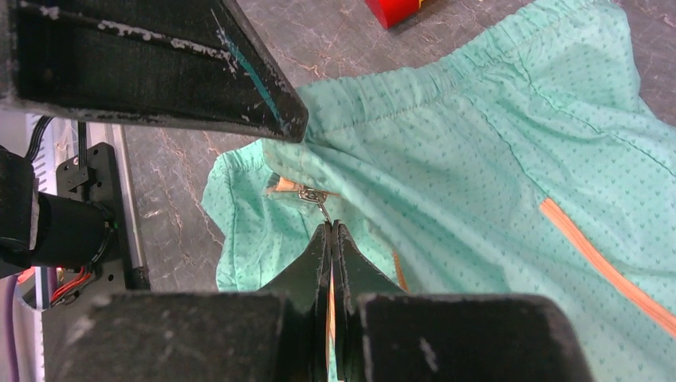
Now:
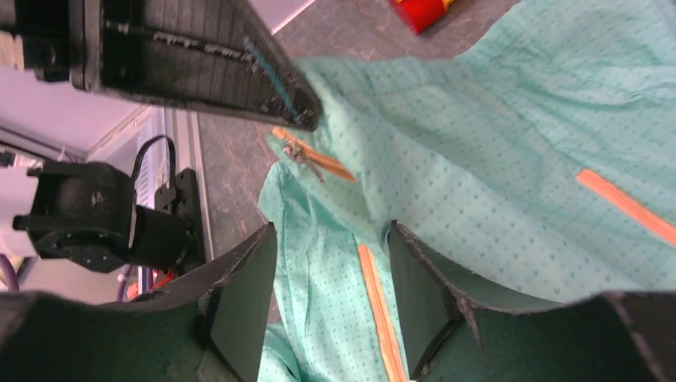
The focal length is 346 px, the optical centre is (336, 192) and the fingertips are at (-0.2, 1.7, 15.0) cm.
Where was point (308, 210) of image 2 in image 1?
[261, 213]
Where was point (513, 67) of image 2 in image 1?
[496, 81]
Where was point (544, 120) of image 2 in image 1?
[521, 144]
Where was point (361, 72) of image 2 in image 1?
[352, 93]
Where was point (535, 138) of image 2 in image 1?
[510, 161]
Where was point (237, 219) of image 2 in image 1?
[171, 211]
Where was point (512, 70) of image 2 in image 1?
[494, 84]
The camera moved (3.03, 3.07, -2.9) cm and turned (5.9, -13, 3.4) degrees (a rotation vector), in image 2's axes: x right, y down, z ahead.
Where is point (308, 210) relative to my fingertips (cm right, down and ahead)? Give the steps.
Match in image 1: (261, 213)
Lens distortion: small
Without the rotation = (261, 213) rotated by (-5.9, 13, -3.4) degrees = (343, 250)
Shift in y = 250 - 210 = 40 px
Pixels from centre = 250 - 192 = 58 px
Depth = (focal length × move down - pixels from centre × move ahead) / shift = (346 × 3.07 - 58 × (-2.9)) / 40 = (1062.22 - (-168.2)) / 40 = 1230.42 / 40 = 30.8 cm
Right of the camera = (x - centre x) × depth / focal length = (308 - 336) × 30.8 / 346 = -2.5 cm
Down from the camera = (y - centre y) × depth / focal length = (210 - 192) × 30.8 / 346 = 1.6 cm
From the fingertips = (right, down, depth) - fingertips = (-2.5, 1.6, 30.8) - (-0.2, 1.7, 15.0) = (-2.3, -0.1, 15.8) cm
Is that point where the fingertips would close? no
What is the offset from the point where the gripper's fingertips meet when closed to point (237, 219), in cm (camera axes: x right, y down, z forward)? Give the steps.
Match in image 1: (171, 211)
Lens distortion: small
Without the rotation = (171, 211) rotated by (-5.9, 13, -3.4) degrees = (260, 251)
Shift in y = 251 - 219 = 32 px
Pixels from centre = 251 - 192 = 59 px
Depth = (focal length × move down - pixels from centre × move ahead) / shift = (346 × 3.07 - 59 × (-2.9)) / 32 = (1062.22 - (-171.1)) / 32 = 1233.32 / 32 = 38.5 cm
Right of the camera = (x - centre x) × depth / focal length = (237 - 336) × 38.5 / 346 = -11.0 cm
Down from the camera = (y - centre y) × depth / focal length = (219 - 192) × 38.5 / 346 = 3.0 cm
From the fingertips = (right, down, depth) - fingertips = (-11.0, 3.0, 38.5) - (-0.2, 1.7, 15.0) = (-10.8, 1.3, 23.5) cm
Is that point where the fingertips would close? no
